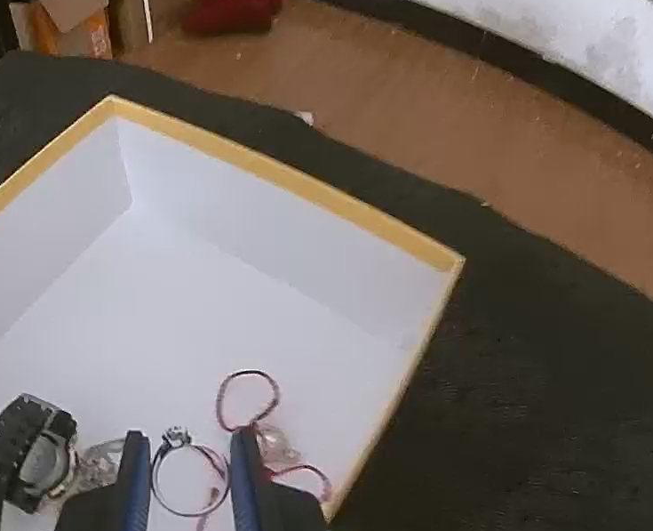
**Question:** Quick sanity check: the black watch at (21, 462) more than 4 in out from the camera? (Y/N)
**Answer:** Y

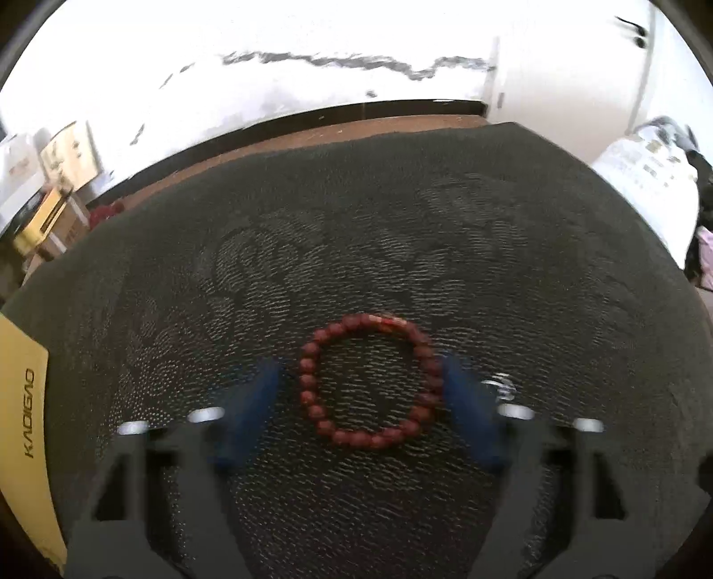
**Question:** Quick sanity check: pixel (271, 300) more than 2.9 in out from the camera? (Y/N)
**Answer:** Y

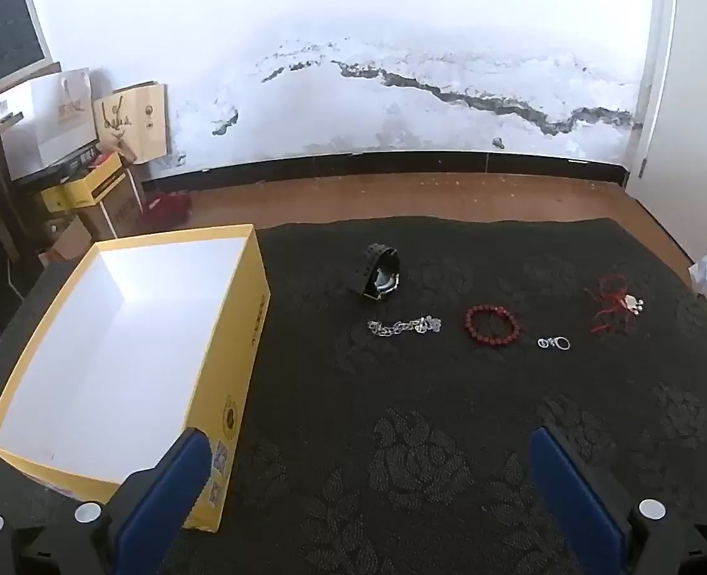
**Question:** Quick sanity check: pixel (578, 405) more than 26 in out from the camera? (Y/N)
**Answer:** N

